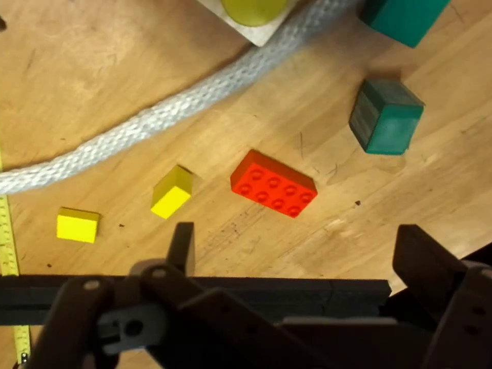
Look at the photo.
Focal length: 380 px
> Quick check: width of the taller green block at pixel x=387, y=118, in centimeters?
About 4.6 cm
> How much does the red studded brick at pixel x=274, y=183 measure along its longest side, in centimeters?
About 6.6 cm
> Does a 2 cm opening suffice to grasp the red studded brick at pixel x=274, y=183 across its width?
Nope
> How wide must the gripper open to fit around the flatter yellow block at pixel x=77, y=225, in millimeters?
About 34 mm
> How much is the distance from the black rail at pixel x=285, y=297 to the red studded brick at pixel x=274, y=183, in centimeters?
About 15.9 cm
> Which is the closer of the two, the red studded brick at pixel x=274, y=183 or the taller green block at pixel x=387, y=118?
The taller green block
